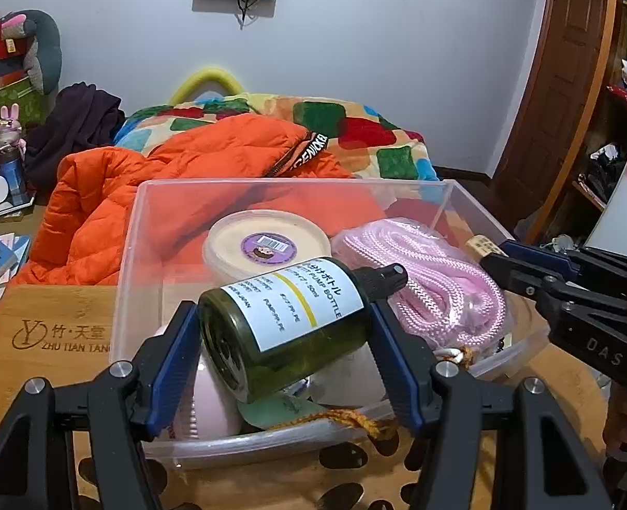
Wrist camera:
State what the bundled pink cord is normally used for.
Tying or fastening things
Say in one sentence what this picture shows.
A gripper holds a green bottle with a white label over a clear plastic bin of assorted items in a room.
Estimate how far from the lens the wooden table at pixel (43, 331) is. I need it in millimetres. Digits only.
154
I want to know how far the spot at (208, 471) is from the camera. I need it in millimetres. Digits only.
132
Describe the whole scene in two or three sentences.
A clear plastic bin on a wooden surface holds a round tub, a bundle of pink cord and other small items, with a dark green bottle held above it between black and blue gripper jaws. Behind it are a puffy orange jacket and a colourful patchwork blanket. A pale wall and a brown door are in the background.
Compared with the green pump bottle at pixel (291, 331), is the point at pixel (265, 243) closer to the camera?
no
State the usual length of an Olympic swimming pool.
50 metres
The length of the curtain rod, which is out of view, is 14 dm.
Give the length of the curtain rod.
14 dm
